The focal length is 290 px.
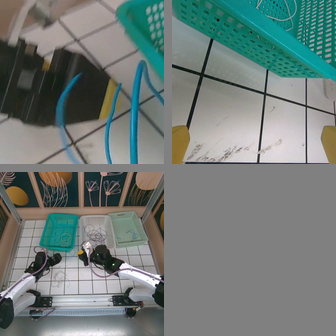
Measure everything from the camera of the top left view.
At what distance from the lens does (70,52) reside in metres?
0.23

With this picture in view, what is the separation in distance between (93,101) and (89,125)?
177mm

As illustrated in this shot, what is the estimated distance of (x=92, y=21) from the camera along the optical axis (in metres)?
0.58

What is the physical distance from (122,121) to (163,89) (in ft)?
0.26

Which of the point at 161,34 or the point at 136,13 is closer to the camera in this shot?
the point at 136,13

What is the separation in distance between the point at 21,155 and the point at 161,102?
200 mm

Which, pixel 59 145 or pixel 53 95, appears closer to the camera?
pixel 53 95

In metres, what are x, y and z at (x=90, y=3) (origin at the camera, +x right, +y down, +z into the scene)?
(0.020, -0.169, 0.633)

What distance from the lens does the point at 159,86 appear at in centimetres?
42.1

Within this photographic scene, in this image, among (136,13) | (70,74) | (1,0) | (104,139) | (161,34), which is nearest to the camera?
(70,74)

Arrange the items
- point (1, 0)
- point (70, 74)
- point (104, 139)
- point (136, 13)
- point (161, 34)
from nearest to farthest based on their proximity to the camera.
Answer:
point (70, 74) < point (104, 139) < point (136, 13) < point (161, 34) < point (1, 0)

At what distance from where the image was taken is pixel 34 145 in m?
0.41

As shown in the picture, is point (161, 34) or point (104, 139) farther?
point (161, 34)

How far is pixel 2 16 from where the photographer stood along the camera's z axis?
26.04 inches

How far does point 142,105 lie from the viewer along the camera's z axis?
408mm

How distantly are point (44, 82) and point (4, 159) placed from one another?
0.22 meters

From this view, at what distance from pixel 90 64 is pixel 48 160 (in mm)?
197

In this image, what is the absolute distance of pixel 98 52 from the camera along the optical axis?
51.2cm

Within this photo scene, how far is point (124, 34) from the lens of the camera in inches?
20.91

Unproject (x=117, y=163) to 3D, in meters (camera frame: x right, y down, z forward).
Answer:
(0.044, 0.100, 0.355)

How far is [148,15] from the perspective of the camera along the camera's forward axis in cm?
41.4

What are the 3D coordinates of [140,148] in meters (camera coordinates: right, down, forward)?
(0.074, 0.083, 0.361)

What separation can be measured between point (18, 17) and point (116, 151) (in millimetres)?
202
